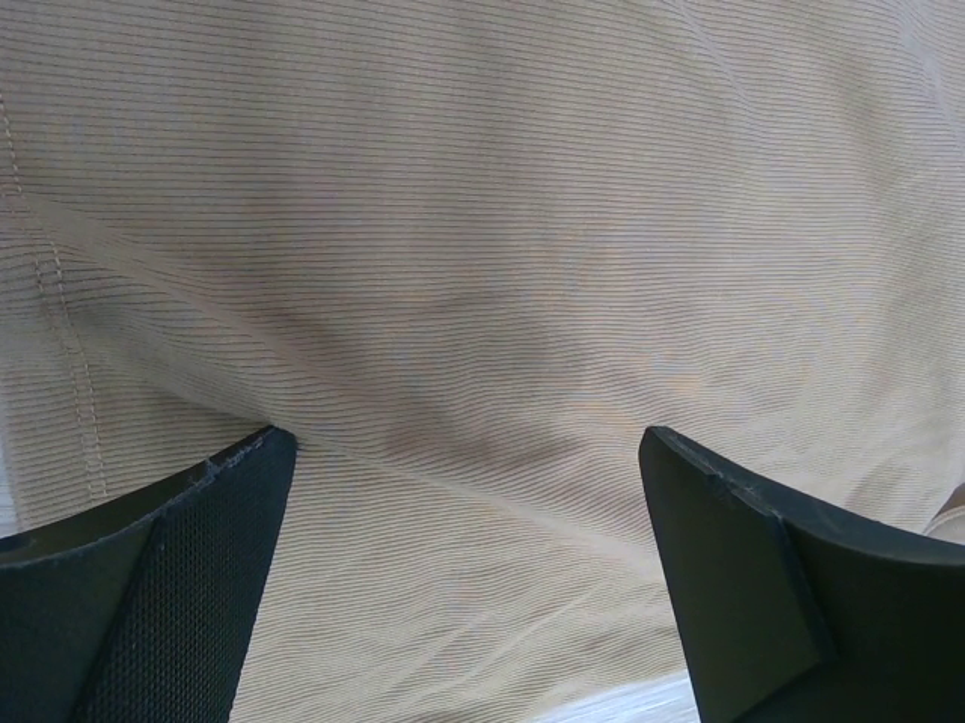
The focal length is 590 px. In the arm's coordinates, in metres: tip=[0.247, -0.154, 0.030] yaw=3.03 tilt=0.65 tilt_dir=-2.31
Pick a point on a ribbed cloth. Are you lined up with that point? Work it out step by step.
Ribbed cloth: at (460, 241)
Where the gripper would land if lowered straight down: (439, 403)
Offset right in the picture ~ 0.006 m
Offset up in the picture ~ 0.046 m
Picture right, in the arm's axes = (cos(yaw), sin(yaw)) = (cos(3.03), sin(3.03)) = (-0.994, 0.111)
Picture up, in the arm's axes = (-sin(yaw), cos(yaw)) = (-0.111, -0.994)
Move = offset right * picture right + offset up * picture up = 0.006 * (-0.994, 0.111) + 0.046 * (-0.111, -0.994) = (-0.011, -0.045) m
Goal = tip + move = (0.247, -0.154) + (-0.011, -0.045) = (0.236, -0.199) m
Length of the move = sqrt((-0.011)**2 + (-0.045)**2) = 0.046 m
Lined up (within 0.02 m)? 0.046 >= 0.02, so no
